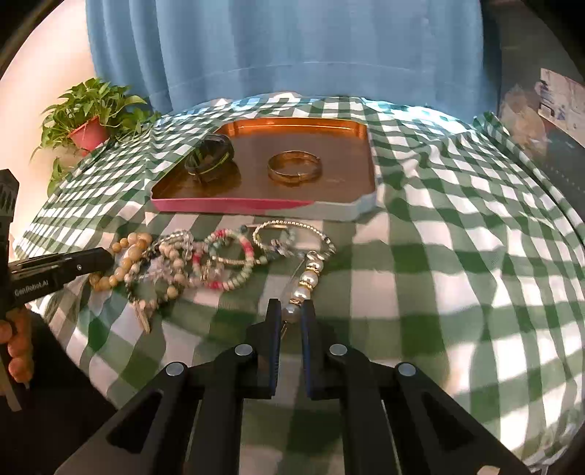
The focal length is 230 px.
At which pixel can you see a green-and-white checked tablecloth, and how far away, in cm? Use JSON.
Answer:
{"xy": [456, 255], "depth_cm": 13.8}

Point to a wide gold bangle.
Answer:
(294, 168)

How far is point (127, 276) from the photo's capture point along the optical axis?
14.7 centimetres

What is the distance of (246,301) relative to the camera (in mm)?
139

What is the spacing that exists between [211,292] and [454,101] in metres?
0.599

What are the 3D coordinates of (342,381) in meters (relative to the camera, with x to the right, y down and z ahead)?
(0.017, 0.044, 0.063)

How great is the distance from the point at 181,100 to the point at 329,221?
66.1 cm

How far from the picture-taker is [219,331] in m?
0.126

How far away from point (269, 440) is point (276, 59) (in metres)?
0.684

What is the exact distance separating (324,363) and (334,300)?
64 millimetres

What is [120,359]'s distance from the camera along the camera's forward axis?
0.360ft

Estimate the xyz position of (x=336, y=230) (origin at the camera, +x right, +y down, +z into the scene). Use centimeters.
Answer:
(3.5, -1.4, 17.0)

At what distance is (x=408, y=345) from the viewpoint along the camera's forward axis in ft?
0.343

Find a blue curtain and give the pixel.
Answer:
(292, 48)

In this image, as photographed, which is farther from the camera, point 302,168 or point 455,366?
point 302,168

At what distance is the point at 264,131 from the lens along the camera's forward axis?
35.5 cm

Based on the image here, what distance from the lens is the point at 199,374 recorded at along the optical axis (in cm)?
6.5

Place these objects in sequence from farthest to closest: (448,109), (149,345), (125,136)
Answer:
(125,136), (448,109), (149,345)

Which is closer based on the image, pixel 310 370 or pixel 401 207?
pixel 310 370

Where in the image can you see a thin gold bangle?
(292, 238)

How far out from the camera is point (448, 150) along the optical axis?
27.7 centimetres

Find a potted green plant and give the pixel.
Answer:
[87, 117]
